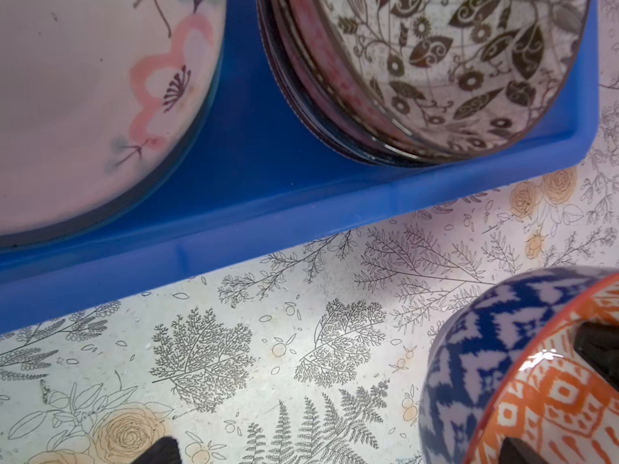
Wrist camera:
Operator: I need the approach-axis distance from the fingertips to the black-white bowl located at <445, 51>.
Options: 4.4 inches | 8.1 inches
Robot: 4.4 inches
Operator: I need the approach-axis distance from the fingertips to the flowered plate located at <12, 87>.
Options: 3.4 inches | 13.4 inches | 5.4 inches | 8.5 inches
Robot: 3.4 inches
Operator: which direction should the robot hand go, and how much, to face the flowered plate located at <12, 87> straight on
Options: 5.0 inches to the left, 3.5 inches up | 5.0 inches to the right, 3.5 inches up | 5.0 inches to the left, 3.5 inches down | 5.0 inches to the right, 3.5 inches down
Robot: 5.0 inches to the left, 3.5 inches up
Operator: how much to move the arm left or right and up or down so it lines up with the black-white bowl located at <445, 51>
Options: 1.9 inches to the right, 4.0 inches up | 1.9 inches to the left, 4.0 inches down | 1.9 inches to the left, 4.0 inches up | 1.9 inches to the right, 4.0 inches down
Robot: 1.9 inches to the right, 4.0 inches up
